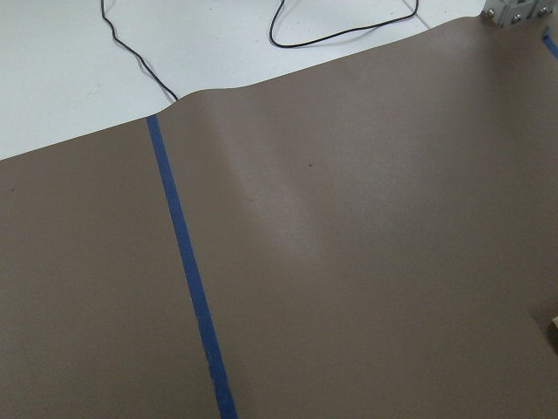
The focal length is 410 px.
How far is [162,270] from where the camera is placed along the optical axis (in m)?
0.309

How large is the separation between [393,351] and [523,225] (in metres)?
0.143

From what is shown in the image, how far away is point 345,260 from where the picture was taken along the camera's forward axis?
11.93 inches

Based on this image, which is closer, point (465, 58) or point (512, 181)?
point (512, 181)

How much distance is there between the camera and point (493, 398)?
0.248m

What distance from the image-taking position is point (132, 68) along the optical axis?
595 millimetres

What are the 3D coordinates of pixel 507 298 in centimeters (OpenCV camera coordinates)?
(15.8, 6.0, 27.9)

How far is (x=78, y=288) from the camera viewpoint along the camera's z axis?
30.7cm

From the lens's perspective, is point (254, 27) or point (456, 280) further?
point (254, 27)

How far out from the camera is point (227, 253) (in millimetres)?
313

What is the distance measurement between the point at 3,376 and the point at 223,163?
225 mm

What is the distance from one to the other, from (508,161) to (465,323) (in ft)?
0.492

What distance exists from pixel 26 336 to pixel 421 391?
10.78 inches

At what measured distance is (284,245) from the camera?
1.026 feet

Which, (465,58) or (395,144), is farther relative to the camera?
(465,58)

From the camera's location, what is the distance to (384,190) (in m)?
0.332

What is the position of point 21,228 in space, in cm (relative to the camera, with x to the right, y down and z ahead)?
(-21.6, 1.4, 33.8)

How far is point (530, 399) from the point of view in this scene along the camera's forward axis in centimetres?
24.7

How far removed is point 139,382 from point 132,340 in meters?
0.030

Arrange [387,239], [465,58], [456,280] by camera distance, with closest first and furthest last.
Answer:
[456,280] → [387,239] → [465,58]

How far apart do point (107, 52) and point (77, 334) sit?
1.578 ft

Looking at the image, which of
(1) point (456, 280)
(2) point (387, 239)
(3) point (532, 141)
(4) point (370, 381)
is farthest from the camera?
(3) point (532, 141)

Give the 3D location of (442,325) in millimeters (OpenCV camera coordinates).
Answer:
(110, 76, 274)
